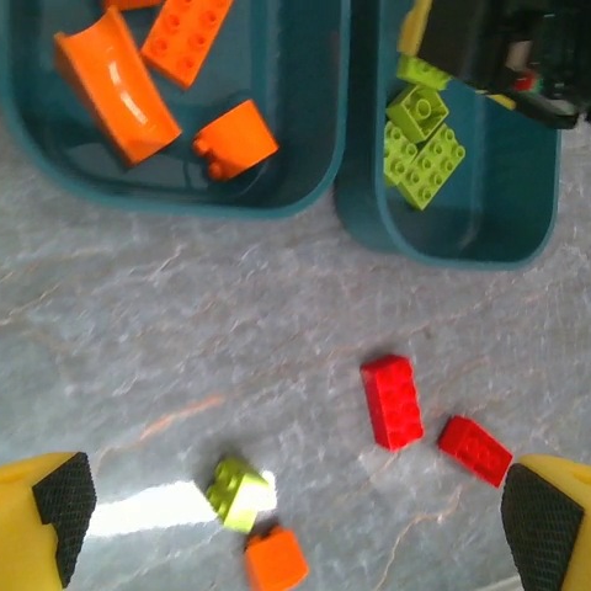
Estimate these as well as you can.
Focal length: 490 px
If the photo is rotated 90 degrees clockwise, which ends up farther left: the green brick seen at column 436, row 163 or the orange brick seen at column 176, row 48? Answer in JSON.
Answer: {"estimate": "the green brick"}
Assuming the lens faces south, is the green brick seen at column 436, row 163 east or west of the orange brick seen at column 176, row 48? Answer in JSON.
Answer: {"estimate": "west"}
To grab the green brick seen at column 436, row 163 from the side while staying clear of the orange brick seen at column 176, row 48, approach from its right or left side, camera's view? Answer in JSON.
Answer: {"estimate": "right"}
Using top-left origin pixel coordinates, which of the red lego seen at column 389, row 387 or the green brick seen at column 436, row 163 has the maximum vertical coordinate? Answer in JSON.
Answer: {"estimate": "the red lego"}
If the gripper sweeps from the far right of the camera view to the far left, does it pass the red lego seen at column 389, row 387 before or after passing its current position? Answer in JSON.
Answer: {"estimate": "before"}
